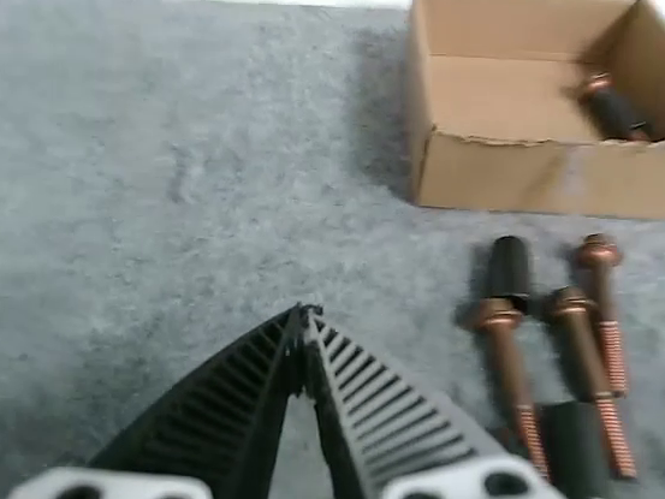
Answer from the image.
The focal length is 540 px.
### More than 30 in between the camera and the surface at (434, 63)?
(A) No
(B) Yes
A

### Could you check which is nearer to the camera, the surface at (140, 458) or the surface at (130, 70)?
(A) the surface at (140, 458)
(B) the surface at (130, 70)
A

### Is distance camera to the surface at (297, 53) smaller than 6.1 in?
(A) Yes
(B) No
B

### Work out how far the surface at (123, 375) is from the camera's viewpoint.
(A) 4.8 in
(B) 2.7 in
(C) 8.7 in
(D) 1.5 in
C

### How far is the surface at (223, 429) from where the picture was taken?
(A) 5.4 in
(B) 2.4 in
(C) 8.1 in
(D) 3.6 in
D

### How far off is the surface at (318, 173) from whoever took this picture?
(A) 25.3 in
(B) 11.7 in
(C) 5.4 in
B

